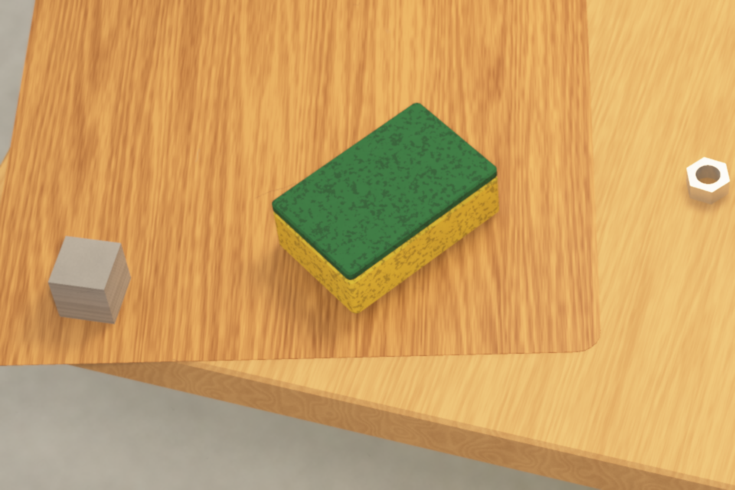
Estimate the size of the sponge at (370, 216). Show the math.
Actual size ≈ 10.1 cm
Endpoints: (303, 266), (469, 144)
Size in pixels = √((469 - 303)² + (266 - 144)²) = 206 px
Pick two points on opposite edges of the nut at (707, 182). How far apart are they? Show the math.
Actual size ≈ 2.3 cm
Endpoints: (707, 158), (707, 203)
Size in pixels = 203 - 158 = 45 px
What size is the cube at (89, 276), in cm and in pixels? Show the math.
Actual size ≈ 3.9 cm
Endpoints: (84, 319), (94, 240)
Size in pixels = √((94 - 84)² + (319 - 240)²) = 80 px
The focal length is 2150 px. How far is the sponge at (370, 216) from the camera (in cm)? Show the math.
Depth = focal length · actual size / size in pixels = 2150 · 10.1 / 206 = 105.4 cm
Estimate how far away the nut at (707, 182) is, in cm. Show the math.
Depth = focal length · actual size / size in pixels = 2150 · 2.3 / 45 = 109.9 cm
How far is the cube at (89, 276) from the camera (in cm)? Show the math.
Depth = focal length · actual size / size in pixels = 2150 · 3.9 / 80 = 104.8 cm
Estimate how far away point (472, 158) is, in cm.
104.7
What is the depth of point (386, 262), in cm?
102.5
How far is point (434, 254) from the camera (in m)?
1.050
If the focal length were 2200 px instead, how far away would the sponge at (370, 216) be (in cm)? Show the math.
Depth = focal length · actual size / size in pixels = 2200 · 10.1 / 206 = 107.9 cm
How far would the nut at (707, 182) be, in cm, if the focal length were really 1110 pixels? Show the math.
Depth = focal length · actual size / size in pixels = 1110 · 2.3 / 45 = 56.7 cm
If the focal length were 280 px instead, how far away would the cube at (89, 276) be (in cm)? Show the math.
Depth = focal length · actual size / size in pixels = 280 · 3.9 / 80 = 13.7 cm
